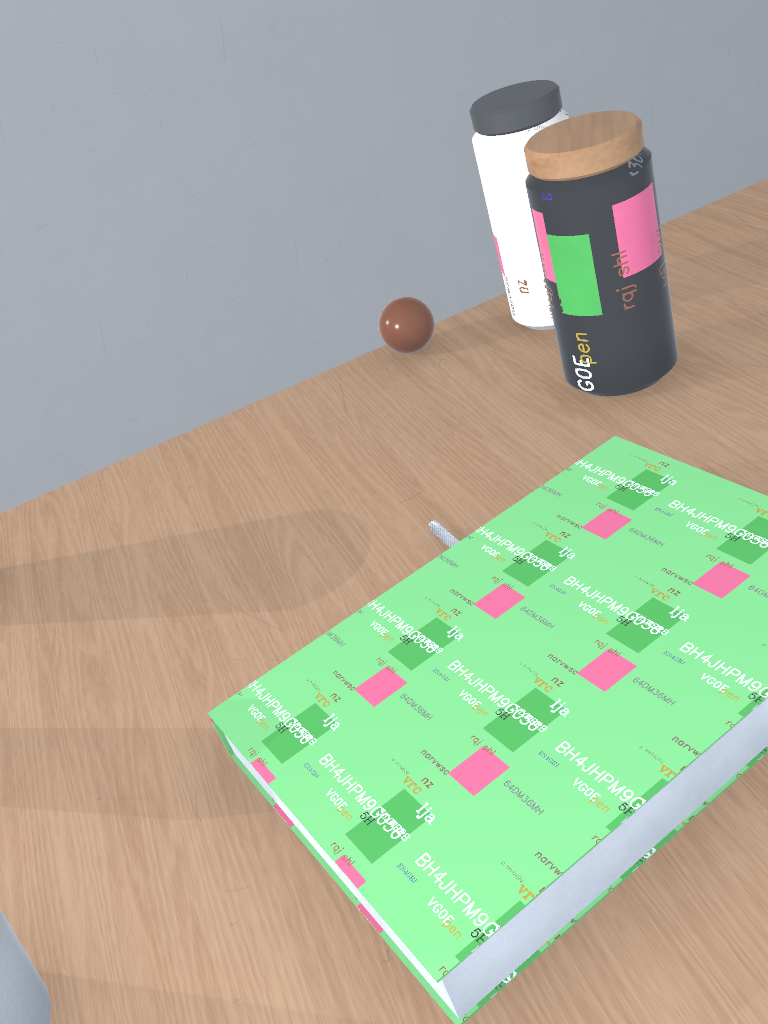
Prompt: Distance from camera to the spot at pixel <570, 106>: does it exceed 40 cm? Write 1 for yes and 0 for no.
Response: 1

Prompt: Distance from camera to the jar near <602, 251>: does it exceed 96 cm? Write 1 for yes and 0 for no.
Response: 0

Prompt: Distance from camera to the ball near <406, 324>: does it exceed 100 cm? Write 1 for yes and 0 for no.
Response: 0

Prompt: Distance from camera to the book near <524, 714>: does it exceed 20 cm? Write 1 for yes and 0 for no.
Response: 1

